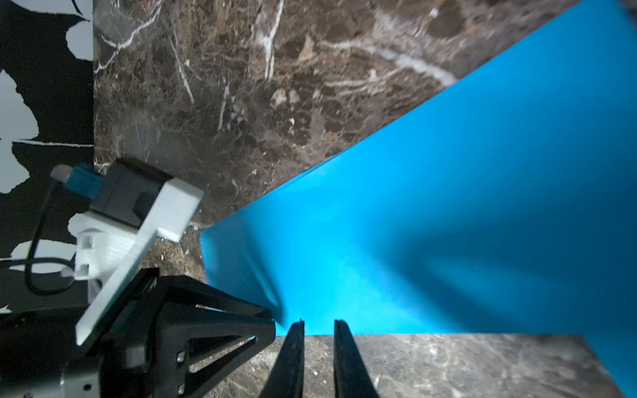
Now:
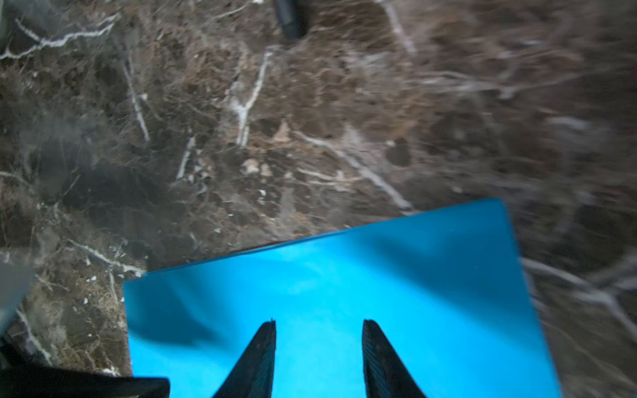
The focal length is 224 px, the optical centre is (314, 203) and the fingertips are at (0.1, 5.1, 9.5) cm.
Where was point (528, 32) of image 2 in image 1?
out of view
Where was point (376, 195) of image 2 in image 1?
[419, 84]
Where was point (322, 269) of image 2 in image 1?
[350, 183]
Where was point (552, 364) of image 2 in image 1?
out of view
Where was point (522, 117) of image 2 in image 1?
out of view
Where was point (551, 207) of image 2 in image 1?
out of view
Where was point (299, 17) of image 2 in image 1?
out of view
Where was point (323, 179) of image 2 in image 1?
[353, 86]
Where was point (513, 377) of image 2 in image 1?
out of view
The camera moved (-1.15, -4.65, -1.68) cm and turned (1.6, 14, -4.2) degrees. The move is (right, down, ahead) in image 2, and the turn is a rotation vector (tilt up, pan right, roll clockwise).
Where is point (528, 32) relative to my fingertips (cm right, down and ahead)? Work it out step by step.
In image 1: out of view, so can't triangulate
Depth by eye ≈ 12.0 cm
Right of the camera ≈ 11.5 cm
Down from the camera ≈ -8.6 cm
Offset = (right, down, depth) − fingertips = (11.5, -8.6, 12.0) − (0.1, 5.1, 9.5) = (11.4, -13.7, 2.5) cm
Between the fingers? no
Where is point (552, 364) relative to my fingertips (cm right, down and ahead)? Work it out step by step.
In image 1: out of view, so can't triangulate
Depth by eye ≈ 11.6 cm
Right of the camera ≈ 12.4 cm
Down from the camera ≈ 7.8 cm
Offset = (right, down, depth) − fingertips = (12.4, 7.8, 11.6) − (0.1, 5.1, 9.5) = (12.3, 2.7, 2.1) cm
Between the fingers? no
